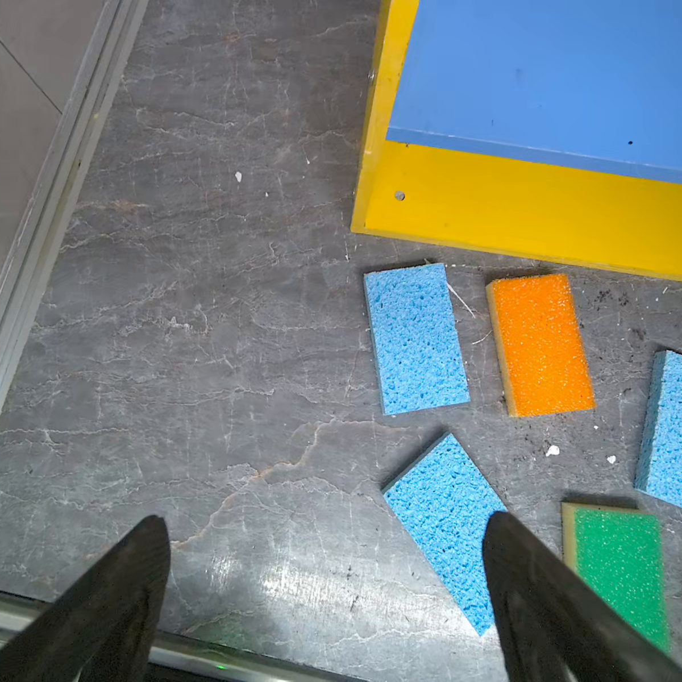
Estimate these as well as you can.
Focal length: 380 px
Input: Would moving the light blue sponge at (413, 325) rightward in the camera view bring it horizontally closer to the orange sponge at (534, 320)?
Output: yes
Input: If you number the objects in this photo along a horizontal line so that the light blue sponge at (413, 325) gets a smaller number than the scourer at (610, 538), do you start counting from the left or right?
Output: left
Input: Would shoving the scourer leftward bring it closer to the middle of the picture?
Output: yes
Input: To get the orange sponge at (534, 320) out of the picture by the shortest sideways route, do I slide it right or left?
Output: right
